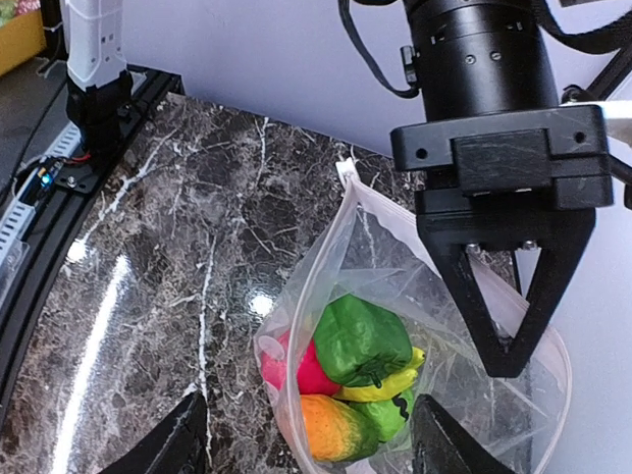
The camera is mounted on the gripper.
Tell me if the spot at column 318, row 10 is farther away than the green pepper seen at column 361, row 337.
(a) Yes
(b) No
(a) Yes
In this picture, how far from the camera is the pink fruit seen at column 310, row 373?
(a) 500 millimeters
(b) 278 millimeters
(b) 278 millimeters
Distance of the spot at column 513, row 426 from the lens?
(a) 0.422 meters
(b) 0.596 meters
(a) 0.422 meters
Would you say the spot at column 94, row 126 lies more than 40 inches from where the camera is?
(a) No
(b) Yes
(a) No
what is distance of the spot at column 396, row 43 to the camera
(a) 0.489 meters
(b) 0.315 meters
(a) 0.489 meters
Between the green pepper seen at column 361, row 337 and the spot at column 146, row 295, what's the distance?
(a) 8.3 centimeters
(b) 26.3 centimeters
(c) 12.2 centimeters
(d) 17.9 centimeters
(b) 26.3 centimeters
